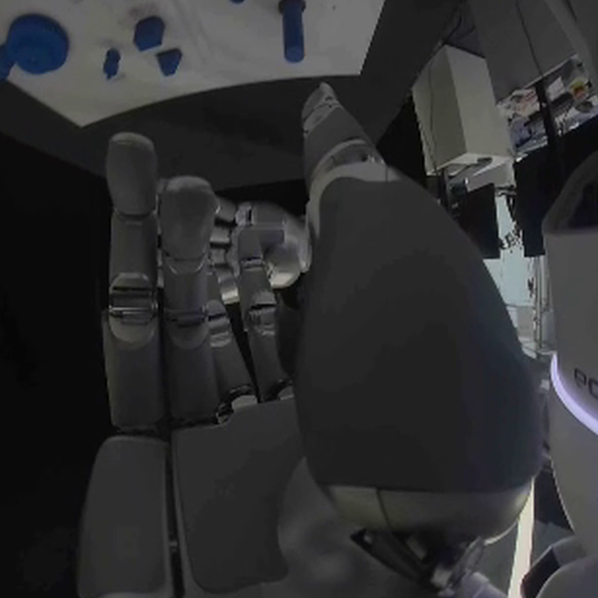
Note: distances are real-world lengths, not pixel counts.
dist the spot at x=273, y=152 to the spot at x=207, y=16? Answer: 31.7 centimetres.
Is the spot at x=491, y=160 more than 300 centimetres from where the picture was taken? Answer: Nope.
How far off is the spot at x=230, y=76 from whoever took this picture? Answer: 23.5 centimetres.
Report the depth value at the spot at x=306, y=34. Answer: 18.7 centimetres.
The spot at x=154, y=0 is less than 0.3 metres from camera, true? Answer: Yep.
